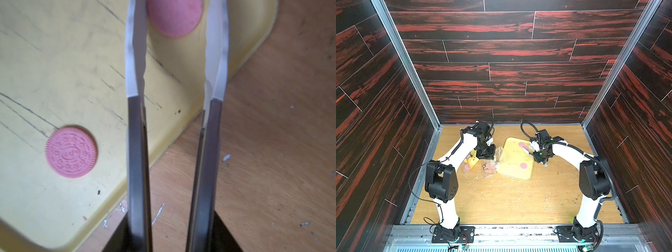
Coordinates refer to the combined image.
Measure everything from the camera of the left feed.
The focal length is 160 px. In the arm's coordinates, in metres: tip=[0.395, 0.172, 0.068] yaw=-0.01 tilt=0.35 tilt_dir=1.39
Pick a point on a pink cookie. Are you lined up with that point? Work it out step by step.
Pink cookie: pixel (71, 152)
Where the gripper would land: (164, 174)
Offset right in the picture: about -0.080 m
Offset up in the picture: about 0.022 m
Picture right, in the arm's axes = (cos(yaw), sin(yaw)) = (cos(-0.01), sin(-0.01)) = (1.000, -0.010)
Picture up, in the arm's axes = (-sin(yaw), cos(yaw)) = (0.010, 1.000)
Move = offset right * picture right + offset up * picture up = -0.080 * (1.000, -0.010) + 0.022 * (0.010, 1.000) = (-0.080, 0.023) m
Goal = tip + move = (0.395, 0.172) + (-0.080, 0.023) = (0.315, 0.195) m
Length of the move = sqrt((-0.080)^2 + 0.023^2) = 0.083 m
Lined up (within 0.02 m)? 0.083 >= 0.02, so no
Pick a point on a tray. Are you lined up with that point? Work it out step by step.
Tray: pixel (7, 55)
Where the gripper would land: (164, 174)
Offset right in the picture: about -0.125 m
Offset up in the picture: about 0.096 m
Picture right, in the arm's axes = (cos(yaw), sin(yaw)) = (cos(-0.01), sin(-0.01)) = (1.000, -0.010)
Picture up, in the arm's axes = (-sin(yaw), cos(yaw)) = (0.010, 1.000)
Move = offset right * picture right + offset up * picture up = -0.125 * (1.000, -0.010) + 0.096 * (0.010, 1.000) = (-0.124, 0.097) m
Goal = tip + move = (0.395, 0.172) + (-0.124, 0.097) = (0.271, 0.269) m
Length of the move = sqrt((-0.124)^2 + 0.097^2) = 0.157 m
Lined up (within 0.02 m)? 0.157 >= 0.02, so no
